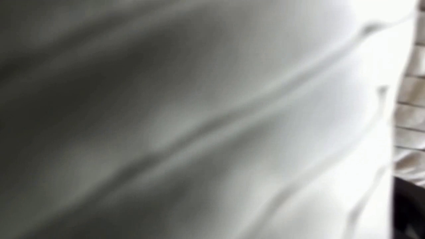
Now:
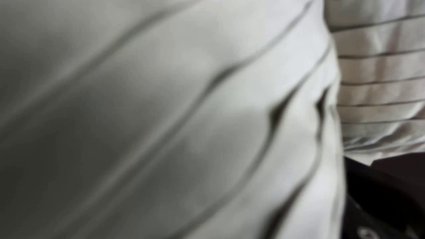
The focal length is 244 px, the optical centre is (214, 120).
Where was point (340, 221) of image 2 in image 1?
on the gripper
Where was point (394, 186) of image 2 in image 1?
on the gripper
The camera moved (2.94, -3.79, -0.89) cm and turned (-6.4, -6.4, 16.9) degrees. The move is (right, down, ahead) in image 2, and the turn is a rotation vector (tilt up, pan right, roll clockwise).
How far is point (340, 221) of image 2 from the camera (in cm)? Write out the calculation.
Match in image 1: it moves with the camera, so can't triangulate
Depth ~ 7.6 cm
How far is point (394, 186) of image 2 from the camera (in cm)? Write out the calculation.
Match in image 1: it moves with the camera, so can't triangulate
Depth ~ 10.1 cm
